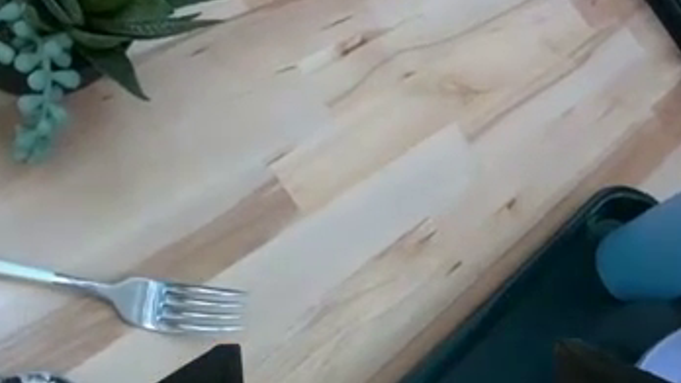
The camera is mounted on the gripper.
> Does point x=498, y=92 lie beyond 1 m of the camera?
No.
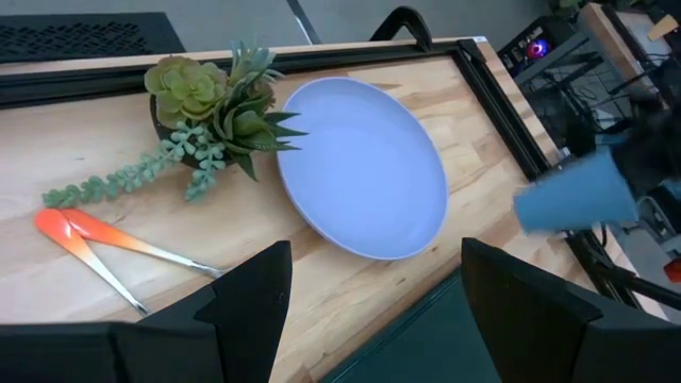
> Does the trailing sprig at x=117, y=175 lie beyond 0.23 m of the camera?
Yes.
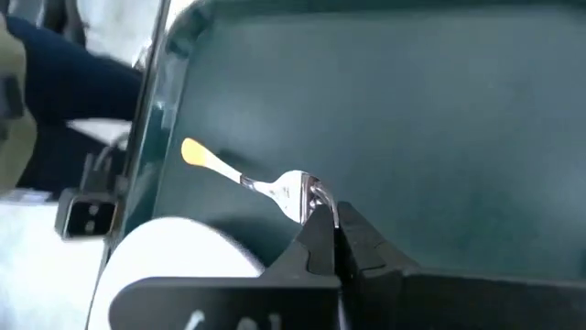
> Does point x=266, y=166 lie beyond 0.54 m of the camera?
No.
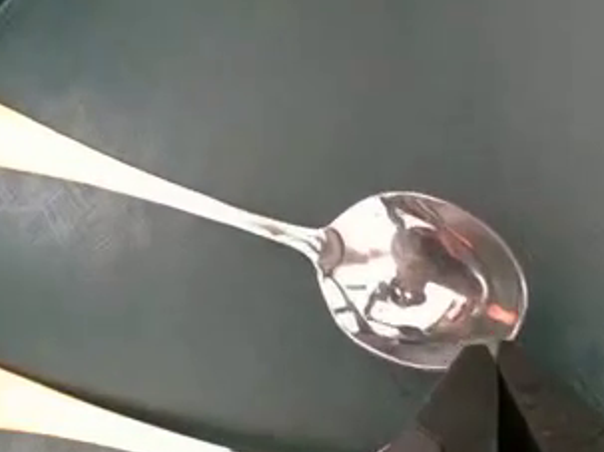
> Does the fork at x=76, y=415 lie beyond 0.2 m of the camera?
No.
